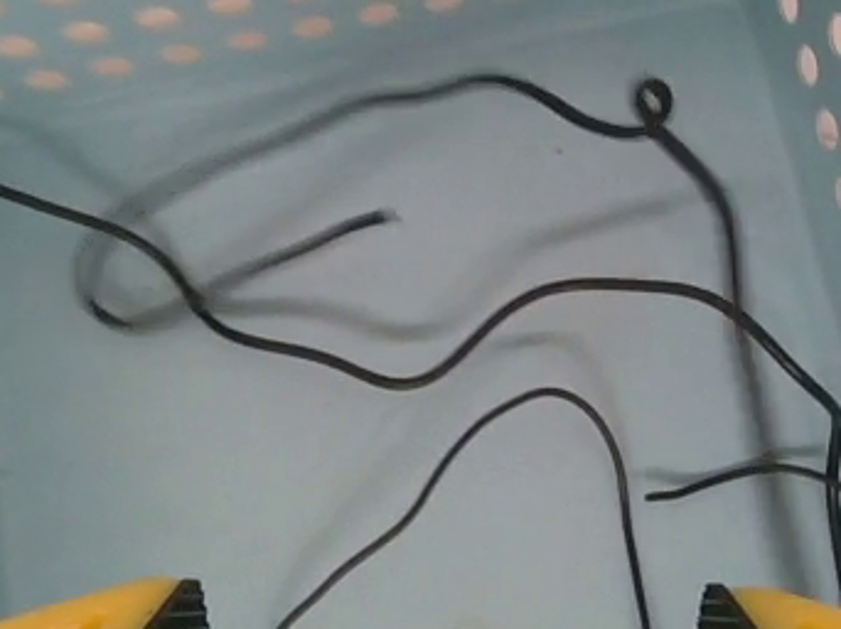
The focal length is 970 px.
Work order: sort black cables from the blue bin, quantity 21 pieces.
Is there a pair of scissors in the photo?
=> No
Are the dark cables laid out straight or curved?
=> Curved
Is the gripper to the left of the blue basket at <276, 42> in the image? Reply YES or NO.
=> NO
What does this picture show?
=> It shows several dark cables lying loosely in a light blue container with holes in its sides, with yellow and black gripper tips at the bottom corners.
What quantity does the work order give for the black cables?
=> 21 pieces
